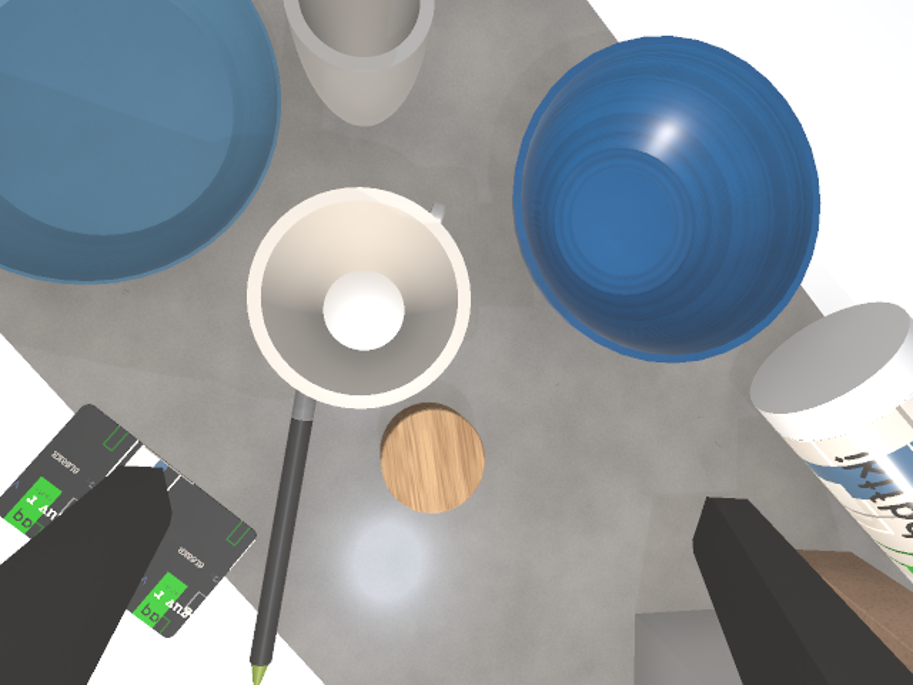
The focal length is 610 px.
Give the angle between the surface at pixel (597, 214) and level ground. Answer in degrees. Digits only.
0
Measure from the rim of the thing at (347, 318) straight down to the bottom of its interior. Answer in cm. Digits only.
7.6
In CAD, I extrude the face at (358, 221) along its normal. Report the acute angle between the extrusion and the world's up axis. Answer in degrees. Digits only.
83
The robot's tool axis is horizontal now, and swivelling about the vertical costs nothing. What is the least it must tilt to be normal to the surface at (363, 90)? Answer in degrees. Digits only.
1
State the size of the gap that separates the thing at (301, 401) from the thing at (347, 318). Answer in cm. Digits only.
1.7
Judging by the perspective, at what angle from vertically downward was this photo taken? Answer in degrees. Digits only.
8
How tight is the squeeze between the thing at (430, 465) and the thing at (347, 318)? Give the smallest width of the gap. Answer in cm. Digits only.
1.9
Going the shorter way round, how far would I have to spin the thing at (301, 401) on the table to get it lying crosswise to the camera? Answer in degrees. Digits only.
80
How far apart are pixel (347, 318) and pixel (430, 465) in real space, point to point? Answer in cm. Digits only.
6.9
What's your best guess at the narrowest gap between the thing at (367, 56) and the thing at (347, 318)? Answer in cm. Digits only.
3.7
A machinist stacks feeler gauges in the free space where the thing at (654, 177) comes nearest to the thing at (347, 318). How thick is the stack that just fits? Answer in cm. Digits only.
3.0
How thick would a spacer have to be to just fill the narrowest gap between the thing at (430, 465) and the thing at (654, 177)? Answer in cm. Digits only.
5.4
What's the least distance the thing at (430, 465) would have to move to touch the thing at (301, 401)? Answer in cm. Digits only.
2.9
